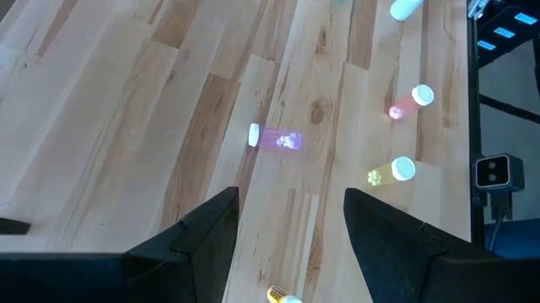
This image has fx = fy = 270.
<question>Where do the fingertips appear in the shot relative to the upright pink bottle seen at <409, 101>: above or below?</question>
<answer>The fingertips appear below the upright pink bottle seen at <409, 101> in the shot.</answer>
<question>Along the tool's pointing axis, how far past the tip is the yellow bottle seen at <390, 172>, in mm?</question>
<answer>194mm along the approach axis.</answer>
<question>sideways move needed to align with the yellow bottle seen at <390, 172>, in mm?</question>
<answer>126mm to the right, more or less.</answer>
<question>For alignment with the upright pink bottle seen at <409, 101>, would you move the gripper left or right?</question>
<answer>It's right for the upright pink bottle seen at <409, 101>.</answer>
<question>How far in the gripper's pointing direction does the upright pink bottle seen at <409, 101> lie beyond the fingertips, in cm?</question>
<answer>26.5cm forward.</answer>
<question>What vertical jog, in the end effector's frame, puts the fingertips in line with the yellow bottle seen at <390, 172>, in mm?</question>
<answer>The gripper's vertical error to the yellow bottle seen at <390, 172>, expressed in its own frame, is 72mm down.</answer>
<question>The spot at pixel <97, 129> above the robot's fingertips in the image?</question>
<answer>Yes.</answer>
